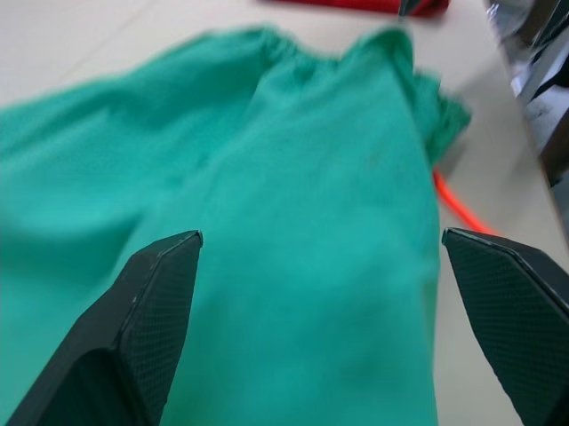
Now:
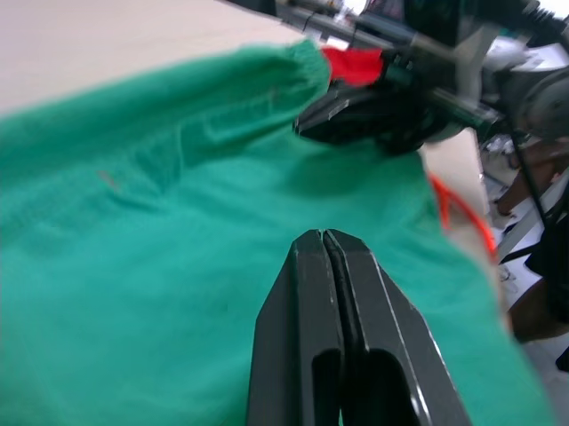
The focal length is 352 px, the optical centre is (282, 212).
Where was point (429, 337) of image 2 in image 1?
on the gripper
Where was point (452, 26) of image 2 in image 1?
out of view
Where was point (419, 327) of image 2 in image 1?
on the gripper
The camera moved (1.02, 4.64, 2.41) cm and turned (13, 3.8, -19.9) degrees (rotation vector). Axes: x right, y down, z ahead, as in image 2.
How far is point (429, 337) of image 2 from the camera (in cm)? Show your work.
In image 1: it moves with the camera, so can't triangulate
Depth ≈ 6.1 cm
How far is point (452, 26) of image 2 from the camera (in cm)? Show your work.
In image 1: out of view, so can't triangulate
Depth ≈ 18.6 cm
